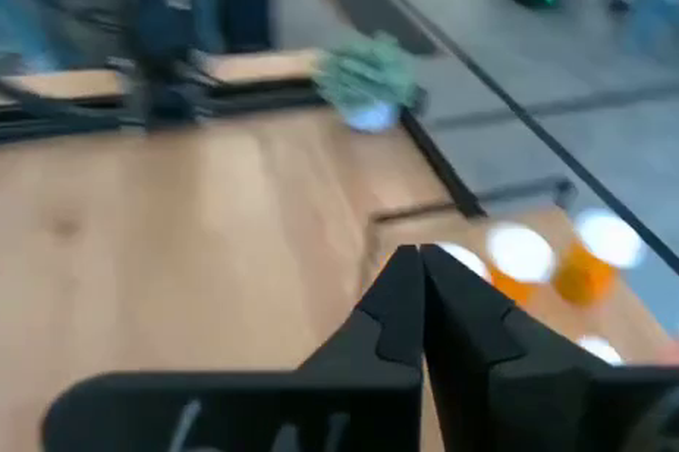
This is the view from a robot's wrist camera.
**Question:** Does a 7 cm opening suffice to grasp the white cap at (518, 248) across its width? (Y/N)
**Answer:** Y.

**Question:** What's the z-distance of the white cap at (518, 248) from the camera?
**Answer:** 34.0 cm.

